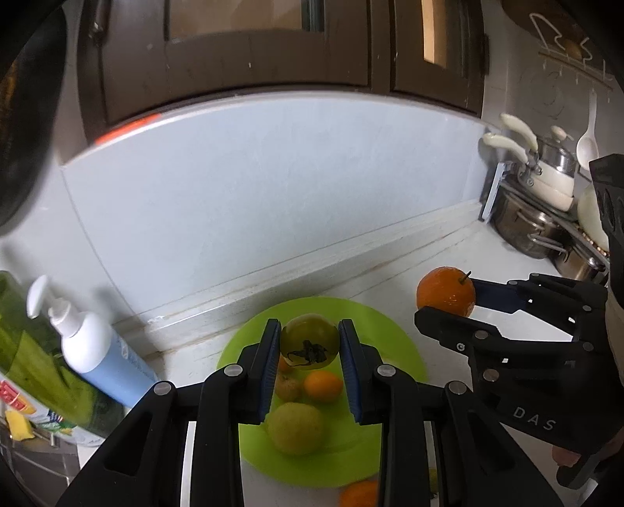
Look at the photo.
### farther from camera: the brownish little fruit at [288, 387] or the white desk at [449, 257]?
When the brownish little fruit at [288, 387] and the white desk at [449, 257] are compared by camera distance, the farther is the white desk.

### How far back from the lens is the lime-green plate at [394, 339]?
Measured from the camera, the lime-green plate at [394, 339] is 253 millimetres away.

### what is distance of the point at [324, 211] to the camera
Measured from the camera, the point at [324, 211] is 278 millimetres away.

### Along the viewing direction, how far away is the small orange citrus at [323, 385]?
In this image, the depth of the small orange citrus at [323, 385] is roughly 201 millimetres.

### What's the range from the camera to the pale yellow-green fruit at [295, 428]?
The pale yellow-green fruit at [295, 428] appears at a camera distance of 158 millimetres.

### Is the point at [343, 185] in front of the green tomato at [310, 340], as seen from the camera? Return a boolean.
false

